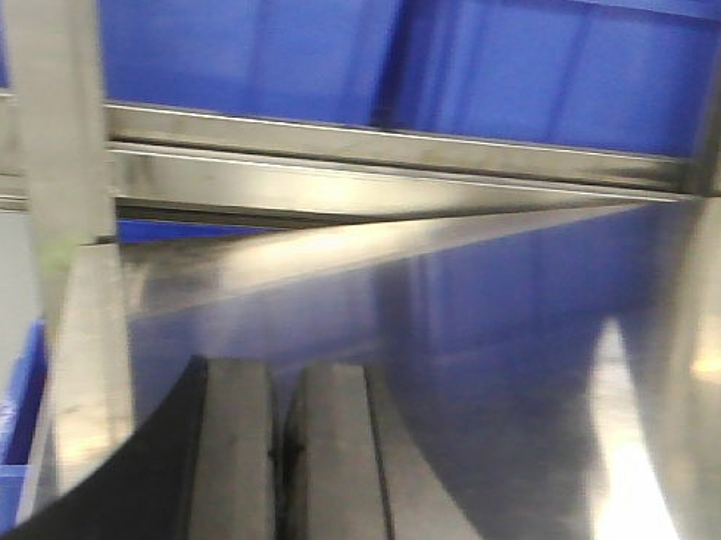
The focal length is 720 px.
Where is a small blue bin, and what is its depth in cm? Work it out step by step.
Location: (523, 59)
Endpoints: (408, 45), (707, 86)
Span in pixels = sqrt((707 - 408)^2 + (86 - 45)^2) = 302 px
True span: about 29.8 cm
Depth = focal length * true span / span in pixels = 720 * 29.8 / 302 = 71.0 cm
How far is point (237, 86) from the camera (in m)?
0.69
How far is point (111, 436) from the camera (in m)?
0.42
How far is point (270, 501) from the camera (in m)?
0.08
